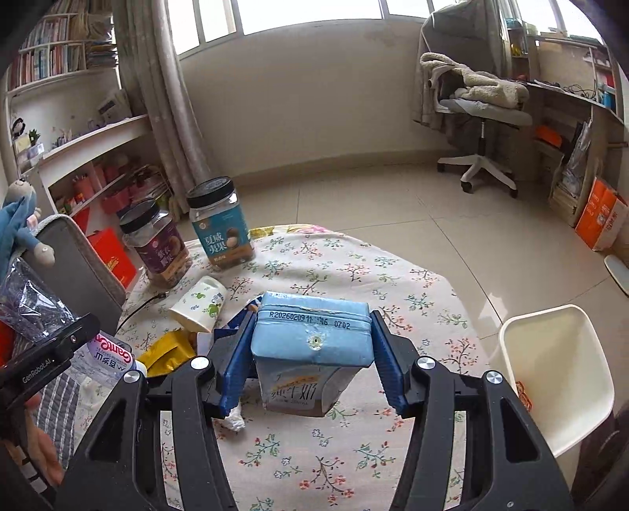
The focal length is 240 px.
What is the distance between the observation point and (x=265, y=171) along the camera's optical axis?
61.79 inches

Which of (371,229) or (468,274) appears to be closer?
(468,274)

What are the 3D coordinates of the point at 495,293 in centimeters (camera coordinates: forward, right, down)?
(59.6, 56.4, 11.4)

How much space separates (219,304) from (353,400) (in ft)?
0.781

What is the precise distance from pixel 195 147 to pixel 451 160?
5.247ft

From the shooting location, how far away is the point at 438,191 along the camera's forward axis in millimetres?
1161

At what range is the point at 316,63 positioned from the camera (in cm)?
112.6

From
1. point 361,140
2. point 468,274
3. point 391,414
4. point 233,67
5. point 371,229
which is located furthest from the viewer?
point 361,140

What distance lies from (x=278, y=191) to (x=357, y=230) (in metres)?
0.680

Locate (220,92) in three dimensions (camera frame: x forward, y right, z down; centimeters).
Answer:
(116.4, -58.3, -101.7)

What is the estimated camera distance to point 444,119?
1.243m

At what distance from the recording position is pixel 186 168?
1.249 meters

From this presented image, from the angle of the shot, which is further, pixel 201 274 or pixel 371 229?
pixel 371 229

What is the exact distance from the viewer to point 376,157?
59.94 inches

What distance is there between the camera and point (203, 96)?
3.783 ft

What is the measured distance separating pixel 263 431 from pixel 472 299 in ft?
2.171

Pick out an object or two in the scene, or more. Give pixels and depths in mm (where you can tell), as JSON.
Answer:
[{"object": "tipped paper cup", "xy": [199, 303], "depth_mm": 327}, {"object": "light blue milk carton", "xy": [311, 346], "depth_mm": 93}, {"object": "white bin", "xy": [558, 374]}, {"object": "floral tablecloth", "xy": [354, 275], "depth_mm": 385}, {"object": "office chair", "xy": [480, 114], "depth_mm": 806}, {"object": "yellow wrapper", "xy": [169, 354], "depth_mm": 292}]

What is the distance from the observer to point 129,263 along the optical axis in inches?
38.39
